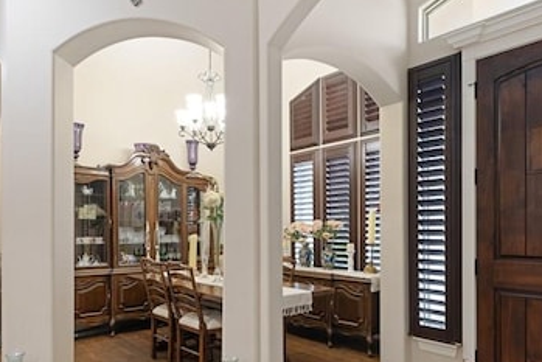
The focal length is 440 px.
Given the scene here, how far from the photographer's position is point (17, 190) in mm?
2542

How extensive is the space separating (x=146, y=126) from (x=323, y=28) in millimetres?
3548

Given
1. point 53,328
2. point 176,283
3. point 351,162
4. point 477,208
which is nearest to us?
point 53,328

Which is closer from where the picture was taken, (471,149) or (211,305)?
(471,149)

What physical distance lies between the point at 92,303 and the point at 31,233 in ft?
8.74

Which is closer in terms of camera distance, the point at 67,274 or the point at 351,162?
the point at 67,274

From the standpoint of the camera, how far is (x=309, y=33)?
291 centimetres

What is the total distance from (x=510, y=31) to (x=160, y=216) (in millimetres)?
4190

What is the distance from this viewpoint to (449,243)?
3.17m

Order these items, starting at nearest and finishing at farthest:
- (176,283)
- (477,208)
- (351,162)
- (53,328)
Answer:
(53,328)
(477,208)
(176,283)
(351,162)

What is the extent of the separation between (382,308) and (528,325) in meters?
1.09

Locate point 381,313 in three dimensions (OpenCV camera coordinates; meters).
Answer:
(0.92, 1.11, 3.56)

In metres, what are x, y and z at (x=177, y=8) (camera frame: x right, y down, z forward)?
(-0.52, -0.96, 2.61)

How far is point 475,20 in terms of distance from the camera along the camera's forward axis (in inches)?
132

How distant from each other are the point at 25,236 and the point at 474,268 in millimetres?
2898

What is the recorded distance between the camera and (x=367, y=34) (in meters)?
3.28

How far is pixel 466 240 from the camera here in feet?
10.2

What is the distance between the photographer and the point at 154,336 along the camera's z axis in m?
4.04

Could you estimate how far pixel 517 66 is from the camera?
116 inches

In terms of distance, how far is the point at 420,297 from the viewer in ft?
10.9

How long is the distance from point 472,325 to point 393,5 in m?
2.46

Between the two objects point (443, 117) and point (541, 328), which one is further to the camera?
point (443, 117)

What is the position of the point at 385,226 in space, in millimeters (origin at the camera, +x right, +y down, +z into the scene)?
(941, 380, 3561)
